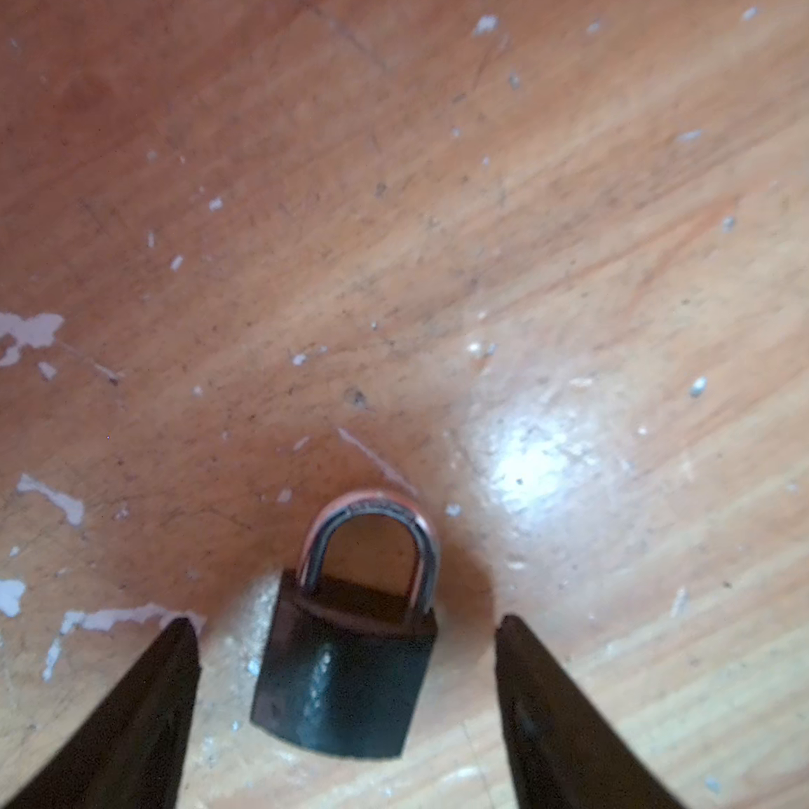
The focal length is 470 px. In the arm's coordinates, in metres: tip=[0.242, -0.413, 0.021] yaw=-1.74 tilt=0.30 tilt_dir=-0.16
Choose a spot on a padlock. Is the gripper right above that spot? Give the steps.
Padlock: at (352, 638)
Spot straight below the gripper: (338, 645)
Error right in the picture ≈ 0.002 m
Error up in the picture ≈ 0.005 m
Picture right, in the arm's axes = (cos(yaw), sin(yaw)) = (cos(-1.74), sin(-1.74)) = (-0.168, -0.986)
Picture up, in the arm's axes = (-sin(yaw), cos(yaw)) = (0.986, -0.168)
Move = error right × picture right + error up × picture up = 0.002 × (-0.168, -0.986) + 0.005 × (0.986, -0.168) = (0.005, -0.003) m
Target = tip + move = (0.242, -0.413) + (0.005, -0.003) = (0.247, -0.416) m
Distance to move = √(0.005² + (-0.003)²) = 0.006 m
Lined up (within 0.02 m)? 0.006 < 0.02, so yes
